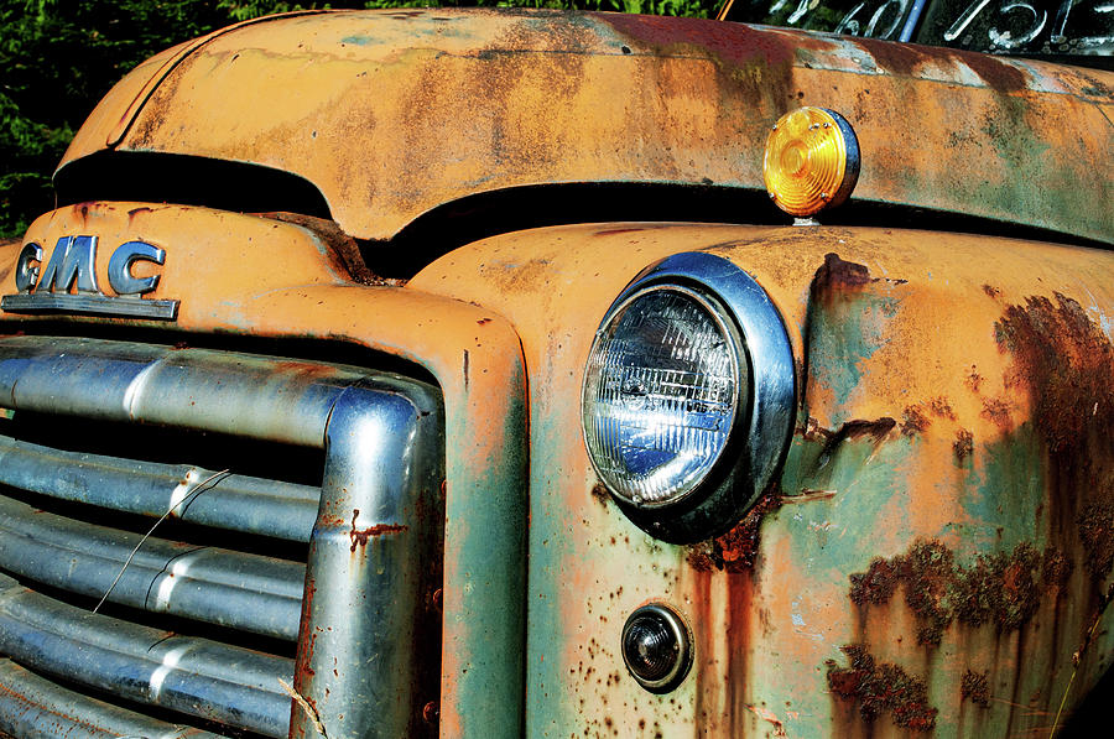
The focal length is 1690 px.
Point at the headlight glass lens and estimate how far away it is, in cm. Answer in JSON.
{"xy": [662, 394], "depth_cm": 129.3}
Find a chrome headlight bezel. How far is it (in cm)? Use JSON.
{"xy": [751, 400], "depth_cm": 125.4}
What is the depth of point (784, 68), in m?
1.717
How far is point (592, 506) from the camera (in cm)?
136.2
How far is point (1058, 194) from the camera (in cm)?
172.1
